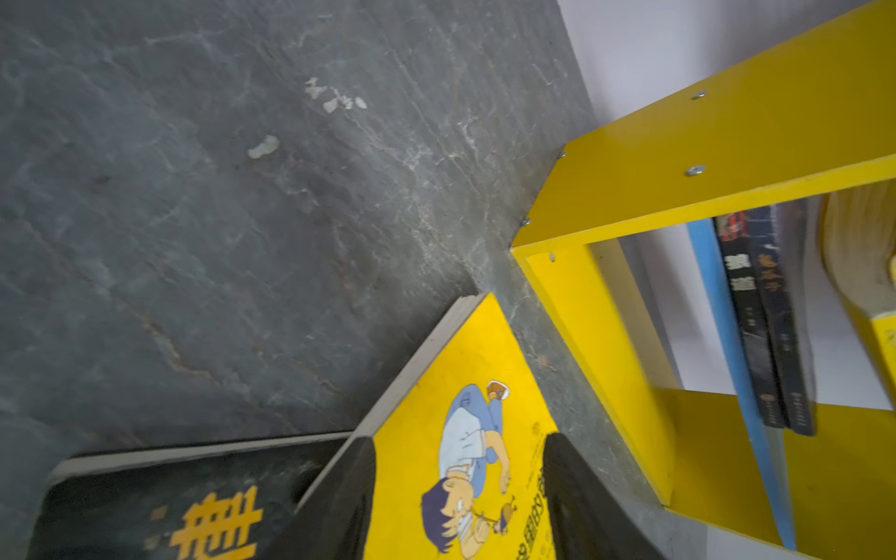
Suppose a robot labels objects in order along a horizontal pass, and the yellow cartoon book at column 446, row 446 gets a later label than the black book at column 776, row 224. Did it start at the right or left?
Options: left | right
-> right
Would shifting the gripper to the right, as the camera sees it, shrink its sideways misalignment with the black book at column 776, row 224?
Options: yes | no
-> yes
